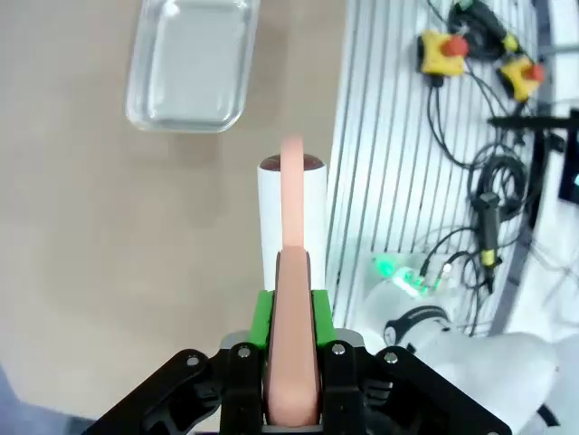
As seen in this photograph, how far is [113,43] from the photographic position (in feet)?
1.090

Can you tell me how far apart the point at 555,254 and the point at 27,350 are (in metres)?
1.222

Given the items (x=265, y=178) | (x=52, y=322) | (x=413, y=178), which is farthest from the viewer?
(x=413, y=178)

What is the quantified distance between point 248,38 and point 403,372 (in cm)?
34.1

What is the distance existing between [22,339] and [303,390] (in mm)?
586

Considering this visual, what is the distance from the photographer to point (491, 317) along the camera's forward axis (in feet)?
2.410

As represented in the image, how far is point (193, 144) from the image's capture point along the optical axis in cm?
38.6

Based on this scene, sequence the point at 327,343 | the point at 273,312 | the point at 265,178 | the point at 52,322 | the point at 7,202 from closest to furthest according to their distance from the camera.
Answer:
the point at 327,343 → the point at 273,312 → the point at 265,178 → the point at 7,202 → the point at 52,322

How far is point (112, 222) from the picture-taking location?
1.289 feet

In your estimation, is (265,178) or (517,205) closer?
(265,178)

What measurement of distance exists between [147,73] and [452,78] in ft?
1.808

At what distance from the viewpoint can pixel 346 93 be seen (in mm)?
541

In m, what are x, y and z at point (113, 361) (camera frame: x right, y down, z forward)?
(-0.283, 0.223, 0.446)

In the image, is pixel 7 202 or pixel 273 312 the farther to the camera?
pixel 7 202

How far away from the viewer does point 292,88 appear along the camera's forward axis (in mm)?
387

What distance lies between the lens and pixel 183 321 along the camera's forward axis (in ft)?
1.465

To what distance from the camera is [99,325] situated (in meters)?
0.427

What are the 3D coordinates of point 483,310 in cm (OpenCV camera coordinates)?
(49.8, 22.4, 71.9)

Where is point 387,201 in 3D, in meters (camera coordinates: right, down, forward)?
(0.187, -0.040, 0.602)

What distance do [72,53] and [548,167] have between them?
37.42 inches

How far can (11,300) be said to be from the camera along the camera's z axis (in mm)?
391

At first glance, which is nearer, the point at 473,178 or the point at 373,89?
the point at 373,89

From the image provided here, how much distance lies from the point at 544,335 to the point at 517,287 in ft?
0.930
